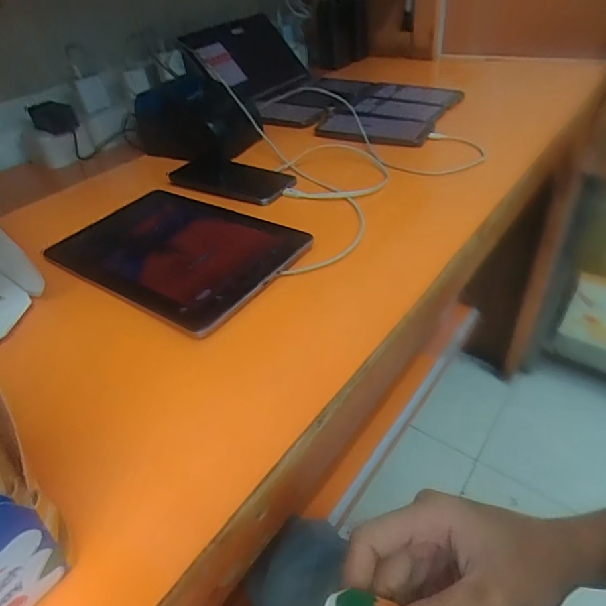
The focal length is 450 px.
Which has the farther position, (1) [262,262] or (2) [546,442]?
(2) [546,442]

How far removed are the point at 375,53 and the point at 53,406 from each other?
0.904 m

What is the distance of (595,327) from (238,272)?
102.7 centimetres

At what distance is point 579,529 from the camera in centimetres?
24.4

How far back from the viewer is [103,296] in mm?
418

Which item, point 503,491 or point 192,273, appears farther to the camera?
point 503,491

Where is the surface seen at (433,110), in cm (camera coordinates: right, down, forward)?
(20.2, -29.8, 69.0)

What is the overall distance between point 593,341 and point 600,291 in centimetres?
12.4

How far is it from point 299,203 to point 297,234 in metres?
0.089

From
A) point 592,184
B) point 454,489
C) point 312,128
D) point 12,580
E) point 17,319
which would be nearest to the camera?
point 12,580

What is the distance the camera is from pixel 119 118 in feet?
2.305

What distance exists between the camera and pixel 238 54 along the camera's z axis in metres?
0.922

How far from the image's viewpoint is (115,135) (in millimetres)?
708

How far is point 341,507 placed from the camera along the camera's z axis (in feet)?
2.894

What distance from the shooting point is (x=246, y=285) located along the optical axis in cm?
40.5

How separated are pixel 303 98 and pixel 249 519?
64.8 centimetres

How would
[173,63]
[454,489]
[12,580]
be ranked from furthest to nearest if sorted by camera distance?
[454,489] > [173,63] > [12,580]

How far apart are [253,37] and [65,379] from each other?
773mm

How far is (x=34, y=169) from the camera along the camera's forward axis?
0.664m

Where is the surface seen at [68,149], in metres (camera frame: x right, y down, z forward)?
(-0.348, -0.228, 0.661)

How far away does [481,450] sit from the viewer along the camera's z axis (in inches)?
44.13

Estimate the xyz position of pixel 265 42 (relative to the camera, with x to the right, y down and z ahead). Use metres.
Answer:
(-0.074, -0.516, 0.883)
